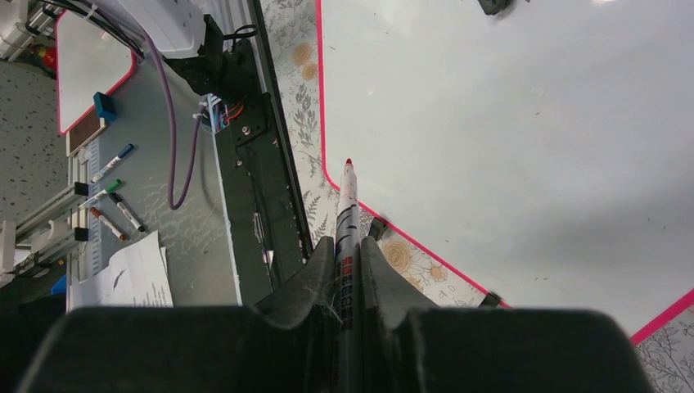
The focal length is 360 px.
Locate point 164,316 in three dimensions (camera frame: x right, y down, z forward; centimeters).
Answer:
(-1.7, 1.1, 3.2)

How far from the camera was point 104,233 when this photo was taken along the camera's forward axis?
28.03 inches

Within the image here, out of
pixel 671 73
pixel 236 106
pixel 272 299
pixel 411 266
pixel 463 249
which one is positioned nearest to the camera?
pixel 272 299

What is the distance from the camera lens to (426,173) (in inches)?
12.92

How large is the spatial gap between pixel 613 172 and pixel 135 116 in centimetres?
83.7

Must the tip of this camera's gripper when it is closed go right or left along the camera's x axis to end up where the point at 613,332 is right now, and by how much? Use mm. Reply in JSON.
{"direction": "right", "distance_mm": 25}

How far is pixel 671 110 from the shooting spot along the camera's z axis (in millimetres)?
184

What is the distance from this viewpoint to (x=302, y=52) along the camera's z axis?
1.866 ft

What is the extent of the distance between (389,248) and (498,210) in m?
0.17

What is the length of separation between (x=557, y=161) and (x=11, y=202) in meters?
2.42

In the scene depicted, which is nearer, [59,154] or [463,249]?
[463,249]

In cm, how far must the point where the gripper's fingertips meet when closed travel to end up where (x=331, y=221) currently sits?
33.2

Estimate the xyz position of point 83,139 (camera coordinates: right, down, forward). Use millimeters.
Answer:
(-628, -143, 824)

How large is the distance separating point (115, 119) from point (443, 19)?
805 millimetres

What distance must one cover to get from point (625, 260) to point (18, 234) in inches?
46.02

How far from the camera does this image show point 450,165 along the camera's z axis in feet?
0.99

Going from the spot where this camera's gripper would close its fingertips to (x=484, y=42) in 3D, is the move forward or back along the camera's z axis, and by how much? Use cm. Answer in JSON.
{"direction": "forward", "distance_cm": 7.6}

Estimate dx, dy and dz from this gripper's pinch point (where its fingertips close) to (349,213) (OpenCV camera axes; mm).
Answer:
(0, -13, 3)

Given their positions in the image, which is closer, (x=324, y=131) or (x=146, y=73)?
(x=324, y=131)

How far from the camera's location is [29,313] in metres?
0.88

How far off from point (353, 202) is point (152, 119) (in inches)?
28.07

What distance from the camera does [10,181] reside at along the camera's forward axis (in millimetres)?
1813

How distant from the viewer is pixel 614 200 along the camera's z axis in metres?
0.22

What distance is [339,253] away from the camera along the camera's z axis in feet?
0.40

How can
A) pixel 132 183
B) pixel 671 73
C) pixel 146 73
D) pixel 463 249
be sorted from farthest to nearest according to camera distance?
pixel 146 73 → pixel 132 183 → pixel 463 249 → pixel 671 73

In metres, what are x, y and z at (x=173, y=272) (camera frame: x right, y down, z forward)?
(-0.300, 0.122, 0.597)
